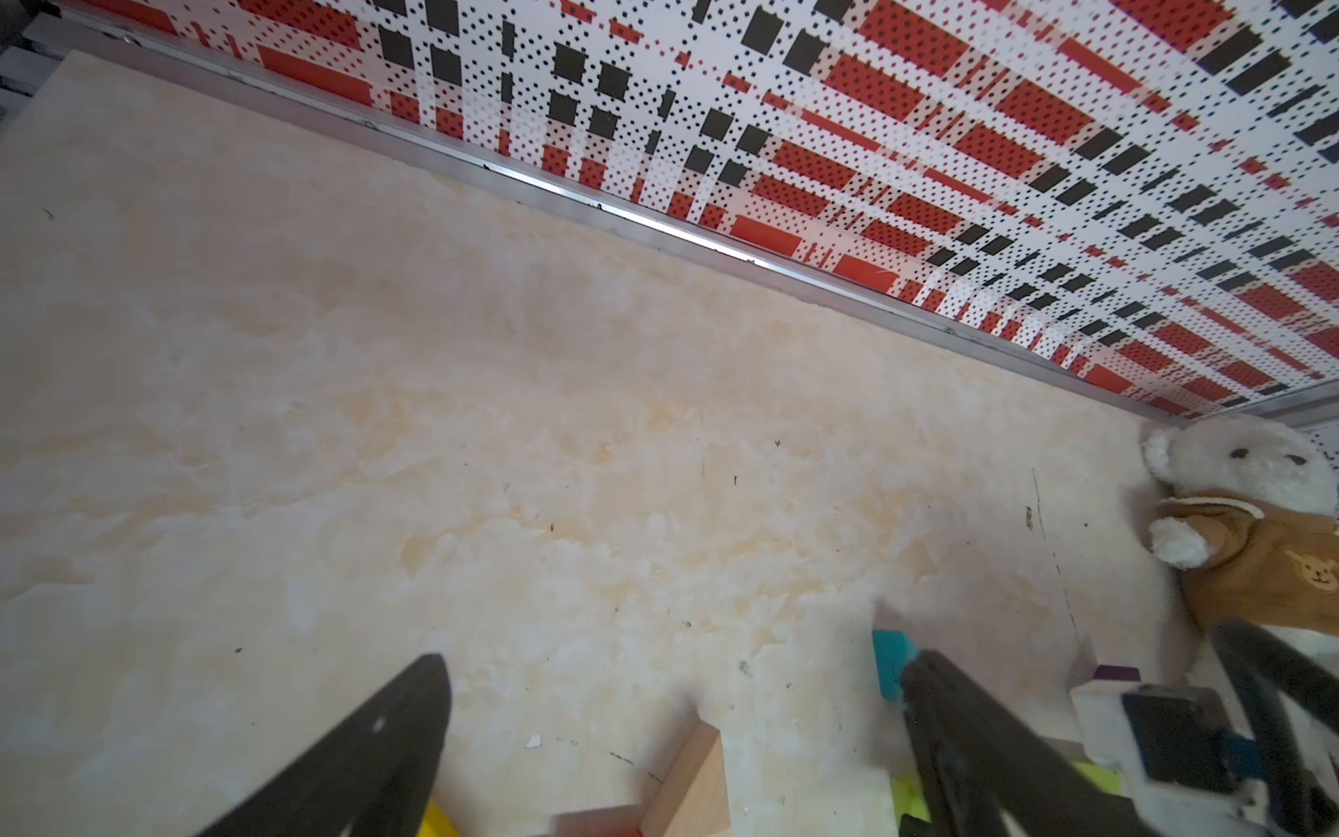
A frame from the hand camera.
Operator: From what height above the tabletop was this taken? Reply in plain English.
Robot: The lens's height over the tabletop is 292mm.
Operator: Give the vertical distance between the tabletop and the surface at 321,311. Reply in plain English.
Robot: Measured up from the tabletop, the surface at 321,311 is at 0mm.
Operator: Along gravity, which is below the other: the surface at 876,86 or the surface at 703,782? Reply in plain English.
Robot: Of the surface at 876,86 and the surface at 703,782, the surface at 703,782 is lower.
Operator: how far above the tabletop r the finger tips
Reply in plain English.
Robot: The fingertips are 192mm off the tabletop.
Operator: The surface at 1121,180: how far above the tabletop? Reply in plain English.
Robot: The surface at 1121,180 is 154mm above the tabletop.
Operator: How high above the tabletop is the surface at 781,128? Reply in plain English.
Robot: Relative to the tabletop, the height of the surface at 781,128 is 81mm.
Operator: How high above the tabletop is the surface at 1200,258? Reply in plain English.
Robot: Measured up from the tabletop, the surface at 1200,258 is at 133mm.
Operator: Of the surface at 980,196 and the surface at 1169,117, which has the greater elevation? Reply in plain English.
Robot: Of the surface at 980,196 and the surface at 1169,117, the surface at 1169,117 is higher.
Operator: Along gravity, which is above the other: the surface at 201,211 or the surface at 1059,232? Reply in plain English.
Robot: The one that's higher is the surface at 1059,232.
